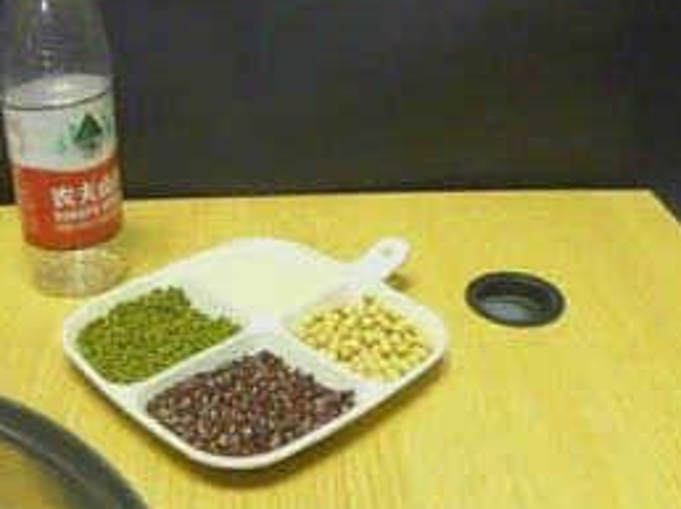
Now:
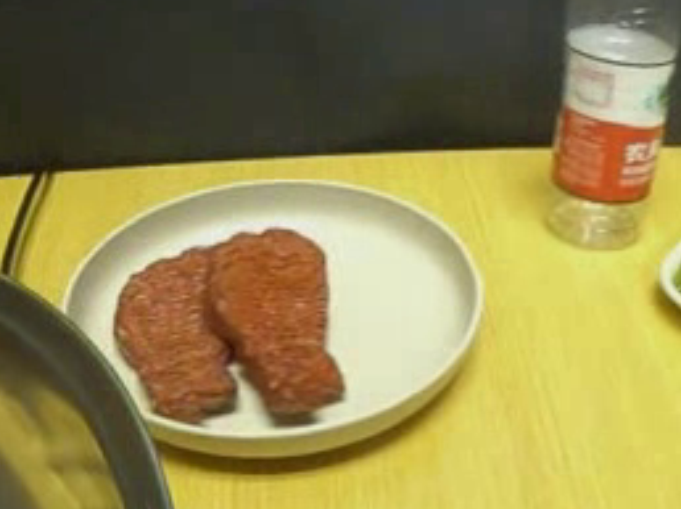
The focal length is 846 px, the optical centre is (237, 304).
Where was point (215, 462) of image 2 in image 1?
out of view
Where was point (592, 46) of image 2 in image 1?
[11, 93]
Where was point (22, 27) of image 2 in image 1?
out of view
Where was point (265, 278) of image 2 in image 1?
out of view
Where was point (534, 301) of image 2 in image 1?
out of view
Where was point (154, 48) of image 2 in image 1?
out of view
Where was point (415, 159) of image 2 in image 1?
out of view
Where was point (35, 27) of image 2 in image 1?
out of view
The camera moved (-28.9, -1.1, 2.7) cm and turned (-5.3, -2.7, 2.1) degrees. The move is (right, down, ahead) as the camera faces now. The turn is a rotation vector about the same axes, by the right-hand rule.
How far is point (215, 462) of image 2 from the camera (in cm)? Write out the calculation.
In image 1: out of view, so can't triangulate
Depth ≈ 36.1 cm
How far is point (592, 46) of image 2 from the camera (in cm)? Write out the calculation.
In image 1: (11, 93)
Lens distortion: too large to triangulate
Depth ≈ 39.3 cm
